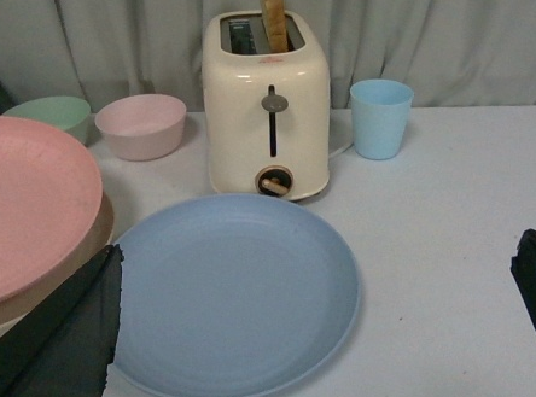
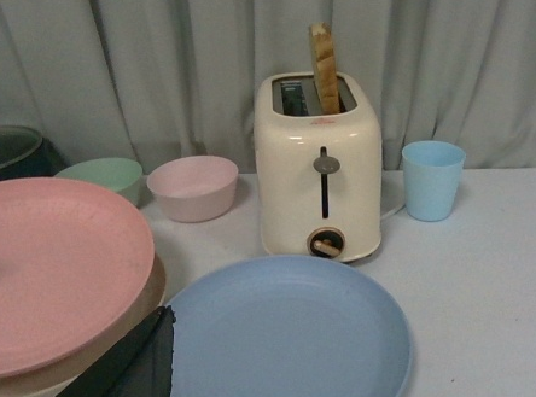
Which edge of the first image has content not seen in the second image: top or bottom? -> Bottom.
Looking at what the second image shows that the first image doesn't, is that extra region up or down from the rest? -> Up.
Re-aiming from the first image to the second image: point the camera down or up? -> Up.
